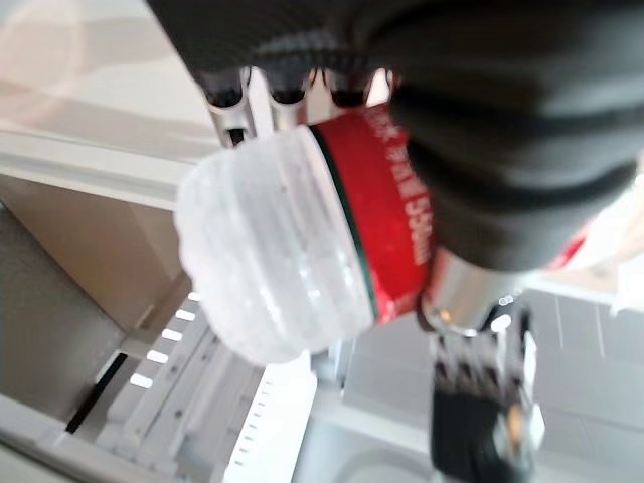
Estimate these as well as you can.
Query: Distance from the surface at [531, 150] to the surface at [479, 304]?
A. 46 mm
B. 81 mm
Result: A
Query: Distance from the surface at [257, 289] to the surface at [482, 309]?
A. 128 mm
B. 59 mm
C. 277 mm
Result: B
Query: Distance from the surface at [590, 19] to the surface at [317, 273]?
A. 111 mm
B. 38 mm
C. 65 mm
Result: C
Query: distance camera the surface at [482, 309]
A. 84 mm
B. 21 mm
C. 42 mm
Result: A
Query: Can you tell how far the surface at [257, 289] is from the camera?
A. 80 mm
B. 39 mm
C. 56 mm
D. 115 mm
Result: A
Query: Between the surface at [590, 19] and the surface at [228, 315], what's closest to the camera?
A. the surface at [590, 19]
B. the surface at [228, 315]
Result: A
